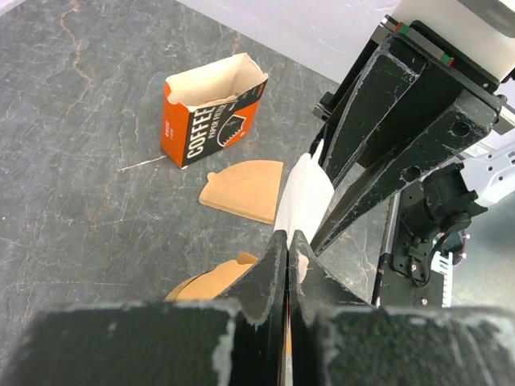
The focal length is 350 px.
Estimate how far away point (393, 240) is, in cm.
57.8
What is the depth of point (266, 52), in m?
0.711
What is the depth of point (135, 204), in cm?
47.0
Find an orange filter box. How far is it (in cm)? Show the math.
Pixel: (212, 92)
Opposite edges: (162, 126), (261, 93)
Size in pixels = sqrt((261 - 162)**2 + (126 - 93)**2) = 104 px
Actual size ~ 14.3 cm
Depth = focal length * actual size / size in pixels = 350 * 14.3 / 104 = 48.1 cm
